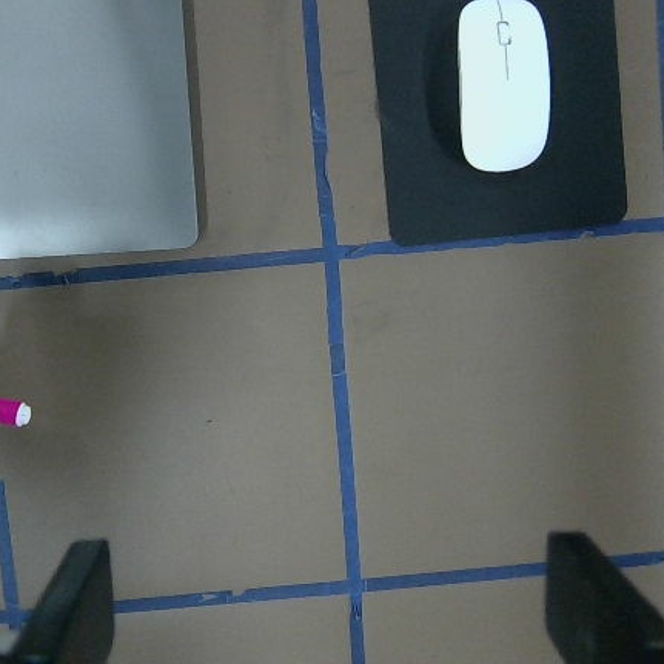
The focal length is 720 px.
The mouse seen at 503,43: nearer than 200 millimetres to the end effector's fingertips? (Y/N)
N
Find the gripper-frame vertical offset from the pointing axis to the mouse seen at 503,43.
184 millimetres up
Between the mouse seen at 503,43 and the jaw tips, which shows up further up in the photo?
the mouse seen at 503,43
